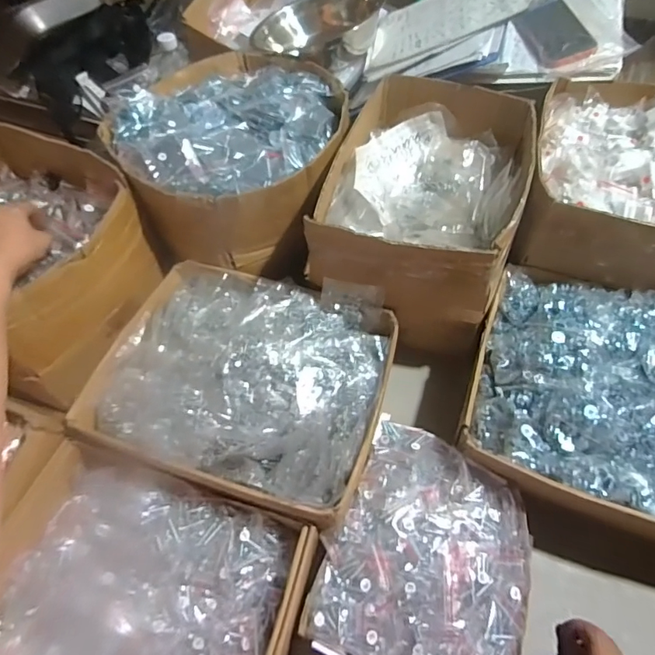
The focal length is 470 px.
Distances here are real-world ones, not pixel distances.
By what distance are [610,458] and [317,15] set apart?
2.802 feet

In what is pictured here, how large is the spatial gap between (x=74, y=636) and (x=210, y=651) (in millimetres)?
135

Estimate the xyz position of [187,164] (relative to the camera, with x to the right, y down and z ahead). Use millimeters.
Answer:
(-185, -220, 610)

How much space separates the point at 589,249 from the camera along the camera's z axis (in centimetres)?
57.7

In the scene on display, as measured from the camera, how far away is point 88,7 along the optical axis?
977mm

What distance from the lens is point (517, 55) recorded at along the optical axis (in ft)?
2.30

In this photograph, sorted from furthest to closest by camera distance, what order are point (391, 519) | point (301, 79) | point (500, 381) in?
point (301, 79) → point (500, 381) → point (391, 519)

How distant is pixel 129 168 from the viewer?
0.64 metres

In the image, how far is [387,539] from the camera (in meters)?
0.52

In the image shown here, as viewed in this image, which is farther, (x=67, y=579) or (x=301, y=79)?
(x=301, y=79)

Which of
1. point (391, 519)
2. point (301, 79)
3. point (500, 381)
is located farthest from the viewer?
point (301, 79)

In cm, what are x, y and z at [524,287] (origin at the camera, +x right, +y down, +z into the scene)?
(26.1, -5.7, 60.6)

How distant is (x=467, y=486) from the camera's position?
539 millimetres

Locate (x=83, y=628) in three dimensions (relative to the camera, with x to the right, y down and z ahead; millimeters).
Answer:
(-229, 277, 518)

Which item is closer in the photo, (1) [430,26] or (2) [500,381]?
(2) [500,381]

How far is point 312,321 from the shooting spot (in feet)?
1.96

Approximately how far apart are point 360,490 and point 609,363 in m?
0.32

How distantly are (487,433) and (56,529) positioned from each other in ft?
1.61

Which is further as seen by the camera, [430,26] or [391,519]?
[430,26]

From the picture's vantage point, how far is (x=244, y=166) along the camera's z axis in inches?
24.07

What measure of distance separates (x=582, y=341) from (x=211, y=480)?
0.44m

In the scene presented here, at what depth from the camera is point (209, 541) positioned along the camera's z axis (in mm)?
538

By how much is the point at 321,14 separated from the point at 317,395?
2.476 ft
